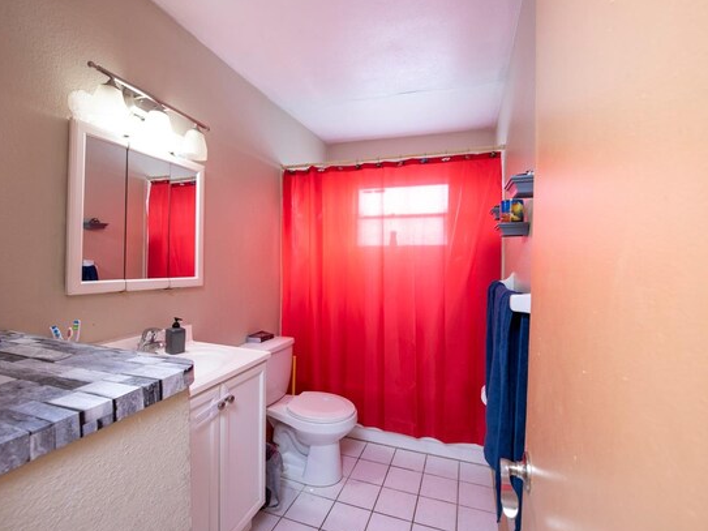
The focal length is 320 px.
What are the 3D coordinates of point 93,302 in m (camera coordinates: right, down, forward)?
(-1.03, 0.14, 1.22)

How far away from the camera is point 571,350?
1.56ft

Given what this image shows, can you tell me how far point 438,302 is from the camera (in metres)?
2.18

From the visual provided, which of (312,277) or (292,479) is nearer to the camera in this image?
(292,479)

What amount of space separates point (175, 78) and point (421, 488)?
2.63 meters

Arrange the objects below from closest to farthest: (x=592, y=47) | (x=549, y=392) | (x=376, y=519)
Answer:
(x=592, y=47), (x=549, y=392), (x=376, y=519)

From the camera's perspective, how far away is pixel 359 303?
2359mm

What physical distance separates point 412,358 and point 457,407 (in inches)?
16.6

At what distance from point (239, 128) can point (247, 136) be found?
0.08 meters

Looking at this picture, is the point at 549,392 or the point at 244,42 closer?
the point at 549,392

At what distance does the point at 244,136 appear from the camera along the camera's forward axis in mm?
2034

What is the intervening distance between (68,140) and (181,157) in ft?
1.61

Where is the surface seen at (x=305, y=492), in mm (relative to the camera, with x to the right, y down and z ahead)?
(-287, 1322, 1869)

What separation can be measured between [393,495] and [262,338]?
1196 mm

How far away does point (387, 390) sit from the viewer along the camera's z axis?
7.56 ft

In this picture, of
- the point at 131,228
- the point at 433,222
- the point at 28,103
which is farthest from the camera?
the point at 433,222

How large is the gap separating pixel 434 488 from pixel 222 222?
2022 millimetres

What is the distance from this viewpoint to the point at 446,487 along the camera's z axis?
6.41 ft

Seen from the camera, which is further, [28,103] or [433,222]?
[433,222]

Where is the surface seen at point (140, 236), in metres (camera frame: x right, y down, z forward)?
(-0.98, -0.13, 1.42)

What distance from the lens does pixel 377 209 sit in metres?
2.30

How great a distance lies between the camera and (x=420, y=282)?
87.9 inches

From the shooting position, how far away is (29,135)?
102cm
